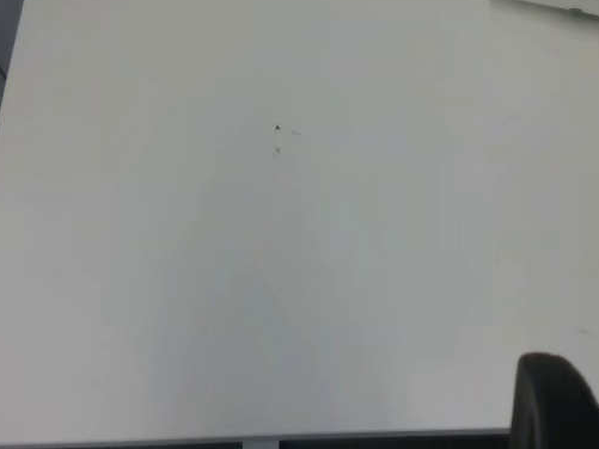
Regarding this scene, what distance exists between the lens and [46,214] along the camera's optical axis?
0.553 meters

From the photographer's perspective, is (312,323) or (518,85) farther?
(518,85)

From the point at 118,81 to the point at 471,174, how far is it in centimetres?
28.9

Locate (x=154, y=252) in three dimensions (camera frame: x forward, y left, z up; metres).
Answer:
(0.532, 0.103, -0.020)

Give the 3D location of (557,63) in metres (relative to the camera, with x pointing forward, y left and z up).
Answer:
(0.577, -0.205, 0.128)

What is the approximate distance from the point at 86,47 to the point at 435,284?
34.8 cm

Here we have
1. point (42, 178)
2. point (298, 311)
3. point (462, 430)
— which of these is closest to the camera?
point (462, 430)

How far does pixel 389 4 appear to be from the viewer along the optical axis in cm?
61.6

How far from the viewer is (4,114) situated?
1.954 feet

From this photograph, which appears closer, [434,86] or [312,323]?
[312,323]

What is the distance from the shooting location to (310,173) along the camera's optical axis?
551 millimetres

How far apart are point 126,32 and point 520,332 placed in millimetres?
397

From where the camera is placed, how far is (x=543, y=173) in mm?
535

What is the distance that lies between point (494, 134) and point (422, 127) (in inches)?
2.15

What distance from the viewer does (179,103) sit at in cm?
58.8

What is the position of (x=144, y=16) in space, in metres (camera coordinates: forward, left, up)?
(0.630, 0.130, 0.175)

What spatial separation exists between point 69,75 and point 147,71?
0.062m

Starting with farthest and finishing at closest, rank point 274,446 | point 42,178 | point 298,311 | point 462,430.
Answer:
point 274,446
point 42,178
point 298,311
point 462,430

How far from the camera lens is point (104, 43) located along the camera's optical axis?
62.0cm

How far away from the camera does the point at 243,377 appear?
0.486 meters

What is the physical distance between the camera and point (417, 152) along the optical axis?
552 millimetres

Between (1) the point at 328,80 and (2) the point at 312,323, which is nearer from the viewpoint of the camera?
(2) the point at 312,323

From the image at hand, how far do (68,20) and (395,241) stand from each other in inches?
13.30
